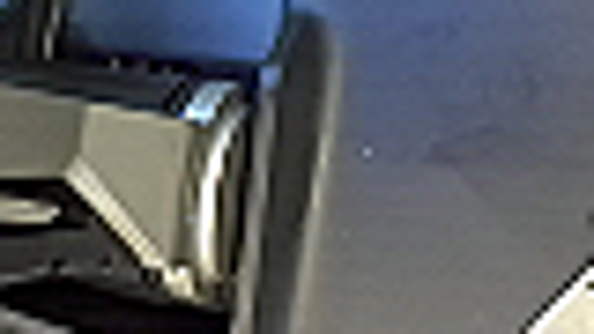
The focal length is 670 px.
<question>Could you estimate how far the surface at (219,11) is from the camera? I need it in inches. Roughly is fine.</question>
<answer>roughly 17 in</answer>
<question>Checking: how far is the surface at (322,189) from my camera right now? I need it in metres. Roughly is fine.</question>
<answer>roughly 0.41 m</answer>
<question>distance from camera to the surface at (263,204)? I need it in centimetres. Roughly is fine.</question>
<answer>roughly 40 cm</answer>
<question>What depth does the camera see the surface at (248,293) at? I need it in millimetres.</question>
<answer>roughly 397 mm</answer>
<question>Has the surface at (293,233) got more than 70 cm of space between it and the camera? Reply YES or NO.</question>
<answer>NO</answer>
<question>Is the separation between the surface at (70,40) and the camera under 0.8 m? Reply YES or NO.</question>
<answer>YES</answer>
